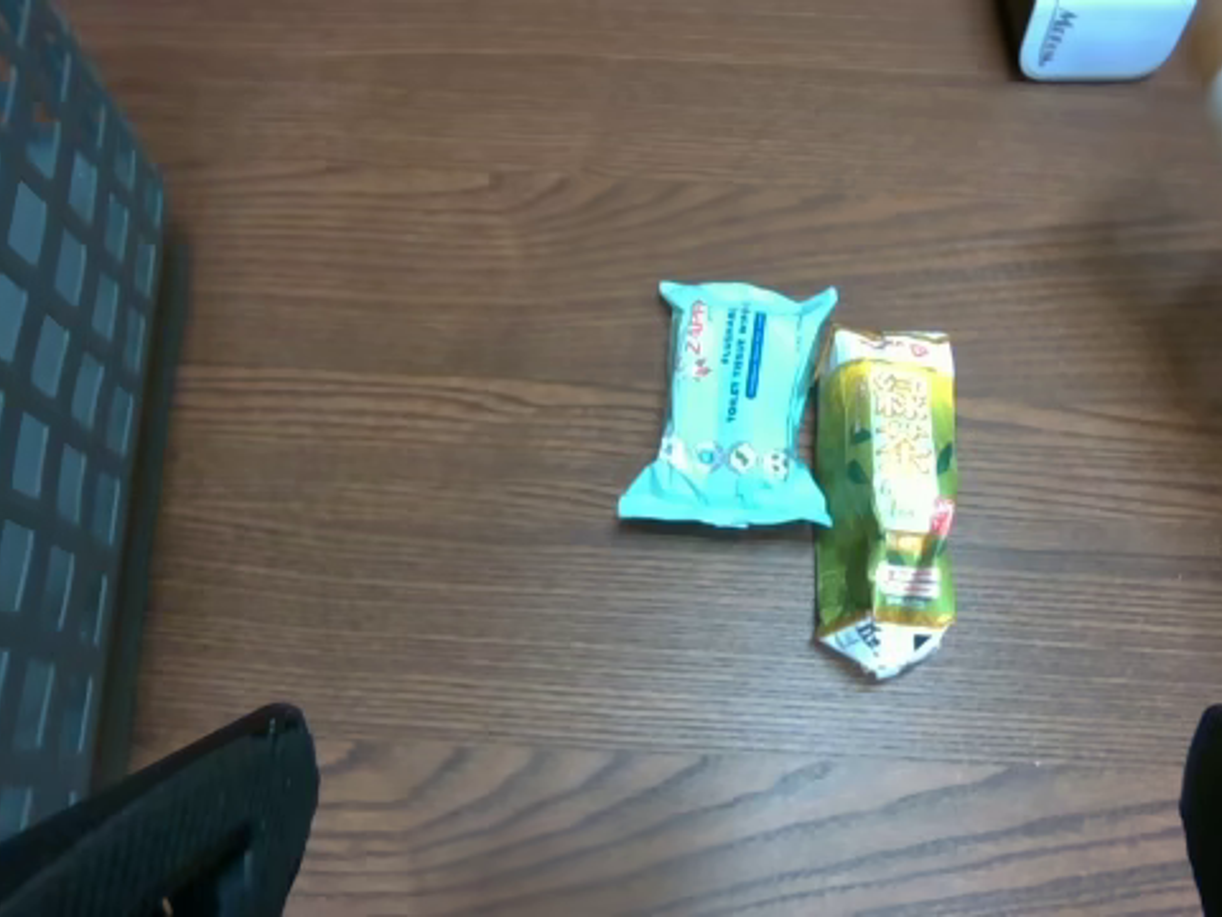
The real width of the green packet is roughly 0.051 m.
The green packet sits 0.320 m from the camera.
In real life, the green packet is about 0.140 m long.
